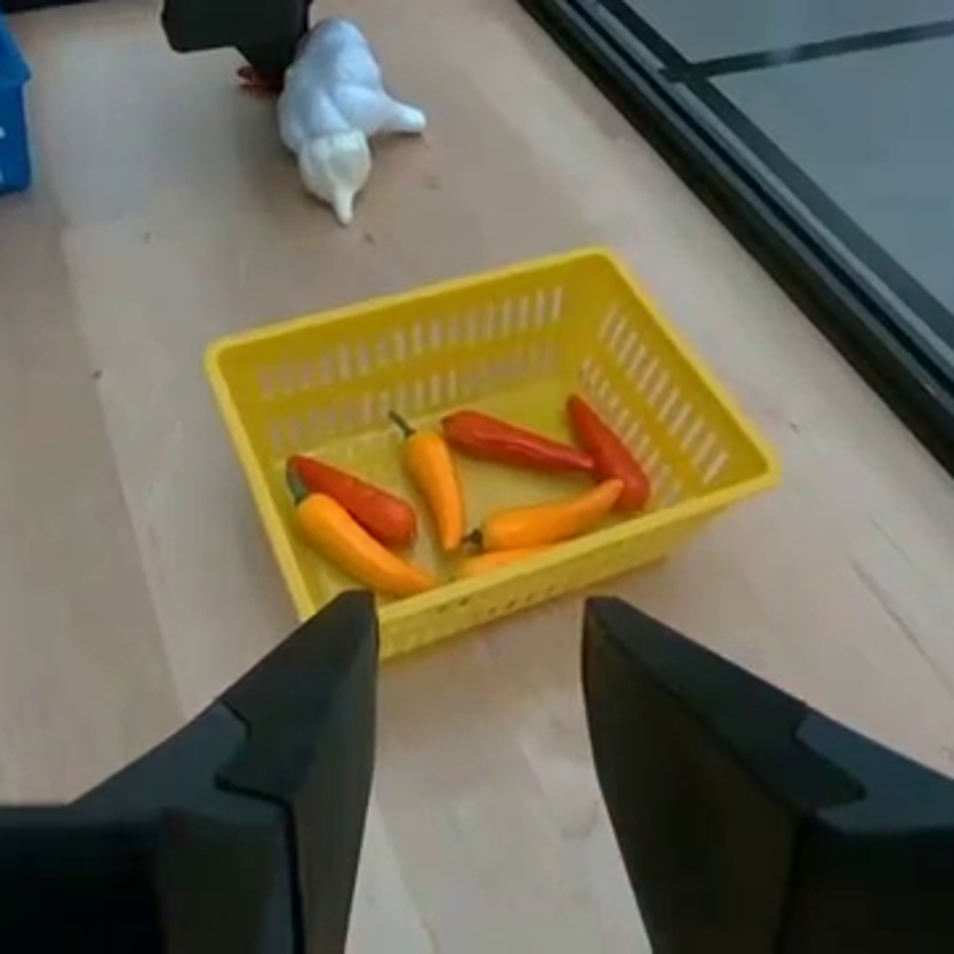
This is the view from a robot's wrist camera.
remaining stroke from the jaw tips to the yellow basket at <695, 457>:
18 cm
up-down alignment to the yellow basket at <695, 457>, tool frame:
down: 4 cm
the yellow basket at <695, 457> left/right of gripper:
right
